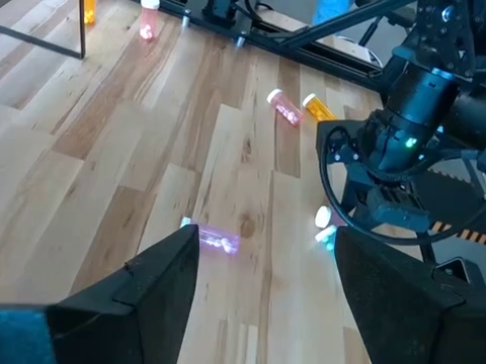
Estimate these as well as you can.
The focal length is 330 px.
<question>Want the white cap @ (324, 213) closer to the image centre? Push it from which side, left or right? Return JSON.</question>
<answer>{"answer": "right"}</answer>
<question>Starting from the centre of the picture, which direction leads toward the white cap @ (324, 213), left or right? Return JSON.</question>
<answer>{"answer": "right"}</answer>
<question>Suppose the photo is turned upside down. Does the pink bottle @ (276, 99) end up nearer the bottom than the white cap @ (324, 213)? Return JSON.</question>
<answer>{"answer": "yes"}</answer>
